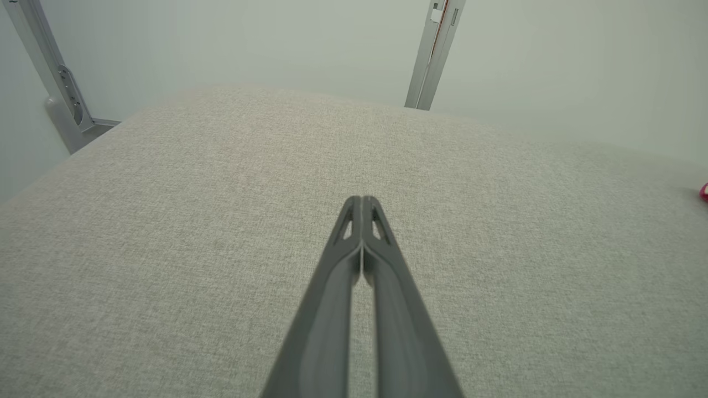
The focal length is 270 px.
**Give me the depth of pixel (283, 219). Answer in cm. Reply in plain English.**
Along the camera's viewing axis, pixel (283, 219) is 21.7 centimetres out.

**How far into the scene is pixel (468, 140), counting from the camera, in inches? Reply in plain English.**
The distance between the lens and pixel (468, 140) is 14.1 inches.

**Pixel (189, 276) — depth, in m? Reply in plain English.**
The z-distance from the camera to pixel (189, 276) is 0.175 metres.

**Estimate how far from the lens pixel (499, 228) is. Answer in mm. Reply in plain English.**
Pixel (499, 228) lies at roughly 237 millimetres from the camera.

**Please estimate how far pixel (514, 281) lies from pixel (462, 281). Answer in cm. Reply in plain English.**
Pixel (514, 281) and pixel (462, 281) are 4.1 centimetres apart.

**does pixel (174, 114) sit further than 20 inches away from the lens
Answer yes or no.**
No.

